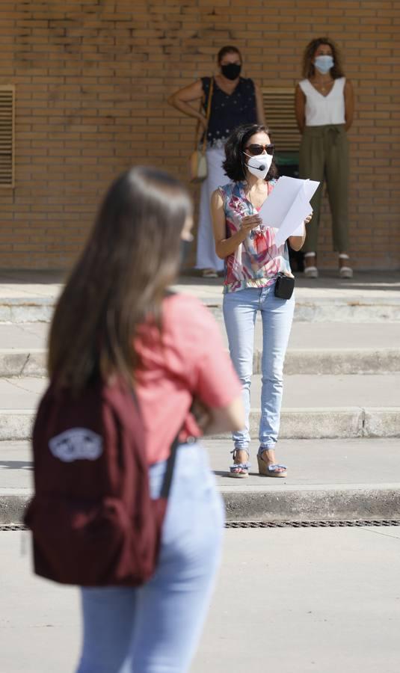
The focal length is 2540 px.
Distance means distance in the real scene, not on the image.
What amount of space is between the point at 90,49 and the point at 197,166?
3.13m

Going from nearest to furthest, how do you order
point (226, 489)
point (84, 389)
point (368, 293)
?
1. point (84, 389)
2. point (226, 489)
3. point (368, 293)

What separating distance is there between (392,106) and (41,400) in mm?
22559

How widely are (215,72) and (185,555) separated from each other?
2172cm

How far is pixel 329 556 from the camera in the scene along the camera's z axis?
40.3 ft

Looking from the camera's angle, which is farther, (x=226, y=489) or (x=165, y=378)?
(x=226, y=489)

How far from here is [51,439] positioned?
557cm

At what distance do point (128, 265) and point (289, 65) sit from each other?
22205 mm

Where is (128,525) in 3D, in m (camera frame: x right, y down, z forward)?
(-0.15, 0.41, 5.48)

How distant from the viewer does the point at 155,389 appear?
583cm

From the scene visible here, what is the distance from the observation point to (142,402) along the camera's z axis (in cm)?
577

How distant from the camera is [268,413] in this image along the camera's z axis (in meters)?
14.3

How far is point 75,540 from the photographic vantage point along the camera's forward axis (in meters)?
5.49

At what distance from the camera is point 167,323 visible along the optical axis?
577 cm

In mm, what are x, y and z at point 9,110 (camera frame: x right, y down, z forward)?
(-2067, -2452, 27562)

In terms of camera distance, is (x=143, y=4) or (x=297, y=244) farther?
(x=143, y=4)

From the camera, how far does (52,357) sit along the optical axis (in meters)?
5.75

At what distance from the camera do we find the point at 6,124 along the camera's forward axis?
27.6 meters

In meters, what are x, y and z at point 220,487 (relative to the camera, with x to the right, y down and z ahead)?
(0.11, 0.82, 13.80)

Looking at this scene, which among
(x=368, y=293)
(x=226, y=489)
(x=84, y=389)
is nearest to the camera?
(x=84, y=389)

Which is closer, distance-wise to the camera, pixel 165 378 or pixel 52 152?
pixel 165 378

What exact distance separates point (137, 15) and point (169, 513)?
71.0 ft

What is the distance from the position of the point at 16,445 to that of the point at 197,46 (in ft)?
38.3
